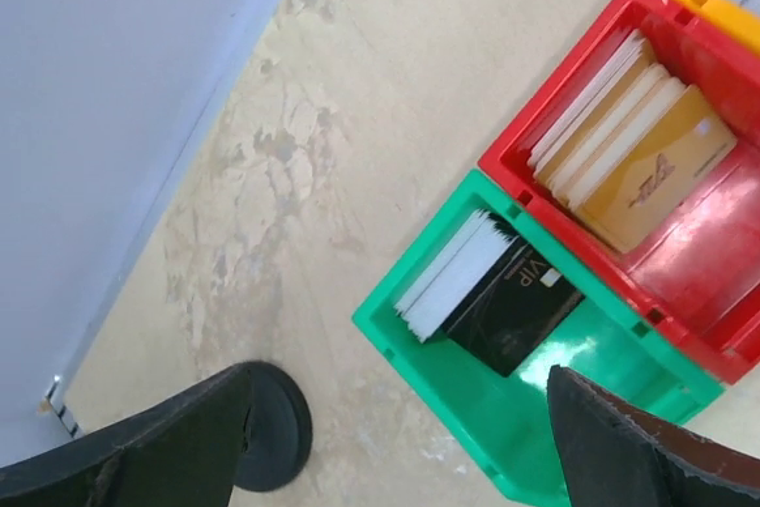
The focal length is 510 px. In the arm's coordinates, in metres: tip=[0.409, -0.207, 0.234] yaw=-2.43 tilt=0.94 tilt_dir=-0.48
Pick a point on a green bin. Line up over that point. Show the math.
Green bin: pixel (431, 365)
Spot straight below the gripper: (553, 329)
Gap right in the image ≈ -0.061 m
Gap up in the image ≈ -0.020 m
Image right, in the arm's axes = (cos(yaw), sin(yaw)) = (cos(-2.43), sin(-2.43)) = (-0.757, -0.653)
Image up, in the arm's axes = (-sin(yaw), cos(yaw)) = (0.653, -0.757)
Move = gap right × image right + gap up × image up = -0.061 × (-0.757, -0.653) + (-0.020) × (0.653, -0.757) = (0.033, 0.055) m
New position = tip + move = (0.409, -0.207) + (0.033, 0.055) = (0.442, -0.152) m
Distance to move = √(0.033² + 0.055²) = 0.064 m
Already lined up (within 0.02 m)? 0.064 ≥ 0.02, so no
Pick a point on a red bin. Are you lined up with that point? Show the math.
Red bin: pixel (751, 228)
Spot straight below the gripper: (553, 329)
Gap right in the image ≈ 0.113 m
Gap up in the image ≈ 0.064 m
Image right, in the arm's axes = (cos(yaw), sin(yaw)) = (cos(-2.43), sin(-2.43)) = (-0.757, -0.653)
Image up, in the arm's axes = (-sin(yaw), cos(yaw)) = (0.653, -0.757)
Move = gap right × image right + gap up × image up = 0.113 × (-0.757, -0.653) + 0.064 × (0.653, -0.757) = (-0.044, -0.122) m
New position = tip + move = (0.409, -0.207) + (-0.044, -0.122) = (0.365, -0.329) m
Distance to move = √((-0.044)² + (-0.122)²) = 0.130 m
Lined up (within 0.02 m)? 0.130 ≥ 0.02, so no
